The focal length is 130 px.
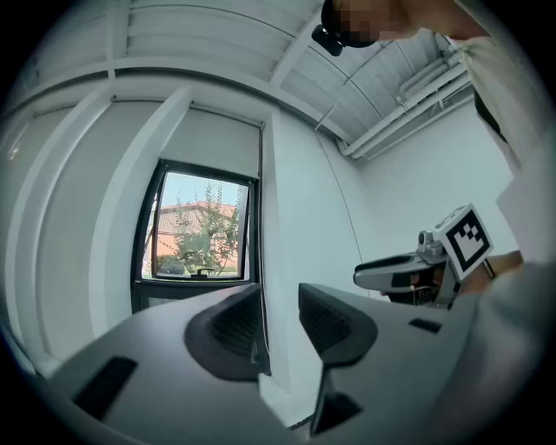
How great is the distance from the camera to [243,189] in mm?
1047

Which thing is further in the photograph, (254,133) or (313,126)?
(313,126)

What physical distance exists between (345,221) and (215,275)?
44.26 inches

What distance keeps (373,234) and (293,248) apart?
1.178 m

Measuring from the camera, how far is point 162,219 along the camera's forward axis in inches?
28.84

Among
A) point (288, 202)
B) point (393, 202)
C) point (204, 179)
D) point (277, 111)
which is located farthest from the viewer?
point (393, 202)

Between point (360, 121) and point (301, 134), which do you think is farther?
point (360, 121)

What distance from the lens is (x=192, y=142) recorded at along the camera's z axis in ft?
2.520

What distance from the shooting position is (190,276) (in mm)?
789

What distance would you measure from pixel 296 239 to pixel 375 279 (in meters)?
0.566

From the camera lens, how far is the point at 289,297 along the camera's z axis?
581mm

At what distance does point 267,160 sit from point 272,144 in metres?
0.125

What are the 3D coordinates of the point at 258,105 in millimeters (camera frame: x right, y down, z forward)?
(-195, -1104, 999)

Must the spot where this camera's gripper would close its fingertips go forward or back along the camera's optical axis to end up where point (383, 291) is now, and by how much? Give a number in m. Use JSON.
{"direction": "forward", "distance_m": 0.031}

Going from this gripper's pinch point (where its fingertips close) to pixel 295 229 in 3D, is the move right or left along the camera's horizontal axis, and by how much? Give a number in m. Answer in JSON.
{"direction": "right", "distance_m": 0.087}

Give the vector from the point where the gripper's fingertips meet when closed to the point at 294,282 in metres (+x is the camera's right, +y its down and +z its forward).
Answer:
(0.072, 0.253, 0.513)

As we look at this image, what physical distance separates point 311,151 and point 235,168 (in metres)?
0.719

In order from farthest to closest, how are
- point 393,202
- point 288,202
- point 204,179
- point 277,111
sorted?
point 393,202 → point 277,111 → point 204,179 → point 288,202

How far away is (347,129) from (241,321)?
2.199 m

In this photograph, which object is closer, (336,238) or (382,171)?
(336,238)

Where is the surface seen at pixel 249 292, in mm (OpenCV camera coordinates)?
(-20, 49, 83)

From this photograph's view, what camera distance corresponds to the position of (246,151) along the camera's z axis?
3.265 ft

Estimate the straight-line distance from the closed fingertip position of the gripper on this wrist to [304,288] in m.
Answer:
0.022

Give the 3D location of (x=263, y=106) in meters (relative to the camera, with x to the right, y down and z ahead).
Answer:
(-0.146, -1.101, 1.012)

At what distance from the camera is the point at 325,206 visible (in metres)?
0.951

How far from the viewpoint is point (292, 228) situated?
0.721m

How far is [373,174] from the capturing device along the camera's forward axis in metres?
1.534
